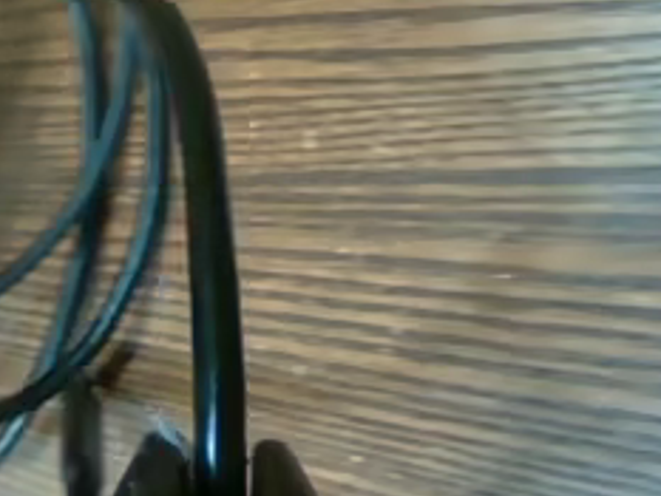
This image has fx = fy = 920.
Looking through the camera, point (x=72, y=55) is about 188 mm away.
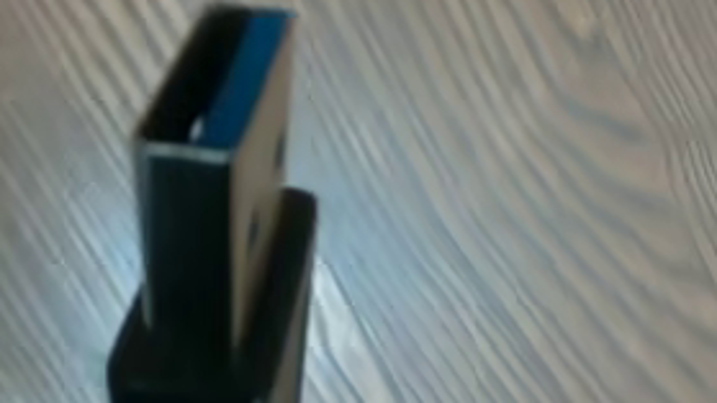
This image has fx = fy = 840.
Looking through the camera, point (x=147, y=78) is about 234 mm away.
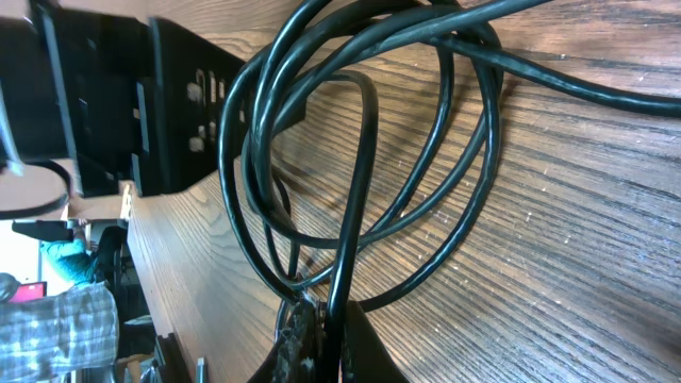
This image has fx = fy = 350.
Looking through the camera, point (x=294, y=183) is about 226 mm away.
